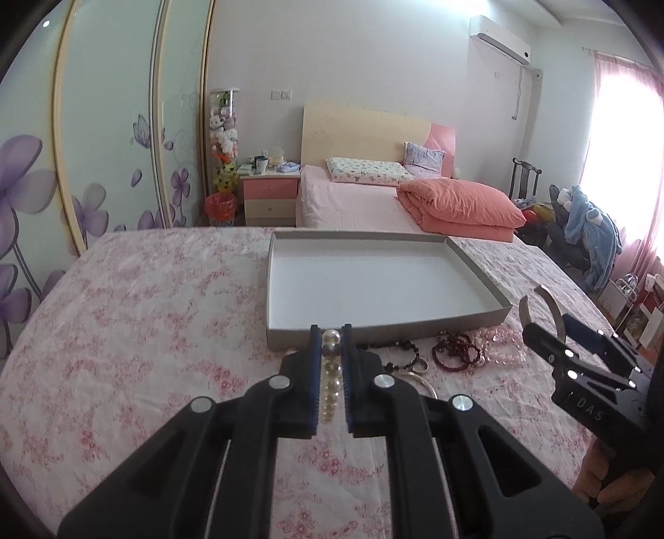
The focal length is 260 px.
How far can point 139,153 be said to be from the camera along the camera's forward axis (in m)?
0.967

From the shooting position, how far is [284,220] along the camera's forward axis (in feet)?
6.820

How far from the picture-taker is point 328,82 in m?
1.764

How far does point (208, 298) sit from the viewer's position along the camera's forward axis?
309 millimetres

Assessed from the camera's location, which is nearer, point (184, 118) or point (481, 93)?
point (184, 118)

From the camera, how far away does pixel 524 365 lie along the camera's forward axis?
0.249 metres

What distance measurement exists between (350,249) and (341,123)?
76.86 inches

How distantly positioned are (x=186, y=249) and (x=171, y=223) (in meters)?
1.338

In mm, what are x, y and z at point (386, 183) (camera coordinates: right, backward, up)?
(434, -1866, 674)

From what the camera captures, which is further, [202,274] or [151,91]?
[151,91]

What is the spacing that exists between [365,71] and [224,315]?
2.358 meters

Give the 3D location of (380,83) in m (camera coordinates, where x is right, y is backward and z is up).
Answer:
(0.448, -1.805, 1.686)

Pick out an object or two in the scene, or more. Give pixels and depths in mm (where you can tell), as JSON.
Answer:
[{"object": "flowered desk", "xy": [137, 332], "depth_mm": 241}, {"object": "white pearl bracelet", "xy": [331, 373]}, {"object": "pale pink bead bracelet", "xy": [502, 346]}, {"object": "thin silver bangle", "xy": [419, 379]}, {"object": "black bead bracelet", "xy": [401, 353]}]

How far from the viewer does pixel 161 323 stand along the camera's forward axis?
0.856 ft

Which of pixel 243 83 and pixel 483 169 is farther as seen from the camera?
pixel 483 169

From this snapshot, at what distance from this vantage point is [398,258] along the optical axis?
431mm

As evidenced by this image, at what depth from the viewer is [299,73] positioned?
5.509 feet

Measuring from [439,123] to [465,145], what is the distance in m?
0.420
